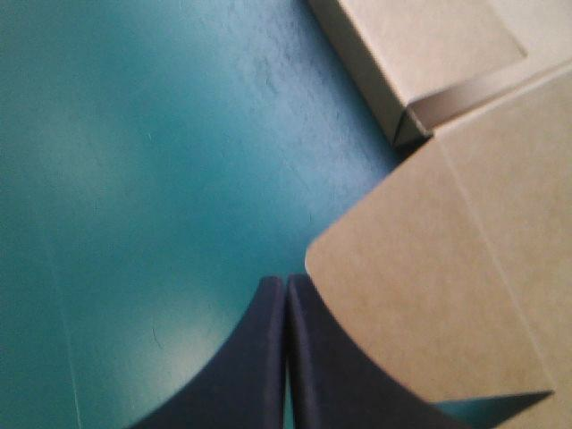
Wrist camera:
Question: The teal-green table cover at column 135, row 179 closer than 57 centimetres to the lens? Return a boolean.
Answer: True

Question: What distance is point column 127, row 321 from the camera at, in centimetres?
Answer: 34.2

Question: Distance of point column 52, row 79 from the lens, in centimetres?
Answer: 38.4

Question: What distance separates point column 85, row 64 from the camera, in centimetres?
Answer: 38.1

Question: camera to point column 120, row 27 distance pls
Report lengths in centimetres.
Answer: 38.1

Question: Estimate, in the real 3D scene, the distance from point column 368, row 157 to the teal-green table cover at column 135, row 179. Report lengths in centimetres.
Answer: 18.6

